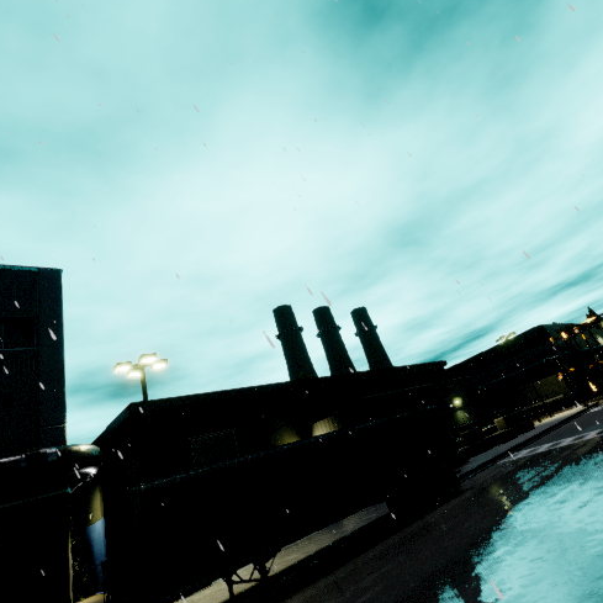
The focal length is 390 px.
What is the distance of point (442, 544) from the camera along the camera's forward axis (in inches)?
469

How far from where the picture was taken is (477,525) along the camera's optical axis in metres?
12.4

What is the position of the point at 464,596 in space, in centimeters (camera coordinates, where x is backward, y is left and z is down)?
(-788, -308, 547)

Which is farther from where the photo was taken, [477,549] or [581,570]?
[477,549]

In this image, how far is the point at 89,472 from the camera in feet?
54.7

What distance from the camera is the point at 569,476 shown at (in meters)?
14.5

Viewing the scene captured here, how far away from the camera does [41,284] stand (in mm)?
18808

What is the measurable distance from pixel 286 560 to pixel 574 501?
35.8 feet

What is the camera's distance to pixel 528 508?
12259 mm

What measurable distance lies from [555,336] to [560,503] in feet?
181

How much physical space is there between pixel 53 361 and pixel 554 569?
18514 mm

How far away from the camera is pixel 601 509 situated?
976cm

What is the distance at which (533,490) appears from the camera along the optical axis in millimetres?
14414

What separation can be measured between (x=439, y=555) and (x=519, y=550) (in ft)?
8.09

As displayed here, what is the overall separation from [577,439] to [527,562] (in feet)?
60.1

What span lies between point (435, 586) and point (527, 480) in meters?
9.98

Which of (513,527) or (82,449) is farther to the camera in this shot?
(82,449)

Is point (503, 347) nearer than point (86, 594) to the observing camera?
No

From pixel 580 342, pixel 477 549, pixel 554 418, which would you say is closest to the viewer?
pixel 477 549

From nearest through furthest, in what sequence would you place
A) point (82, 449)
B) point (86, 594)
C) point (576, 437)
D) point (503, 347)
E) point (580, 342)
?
1. point (82, 449)
2. point (576, 437)
3. point (86, 594)
4. point (503, 347)
5. point (580, 342)

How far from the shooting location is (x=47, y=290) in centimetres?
1884

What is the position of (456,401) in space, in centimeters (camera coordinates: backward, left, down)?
(-3843, -1491, 924)

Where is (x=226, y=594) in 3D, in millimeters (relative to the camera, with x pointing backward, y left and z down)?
(-14466, 2549, 9895)
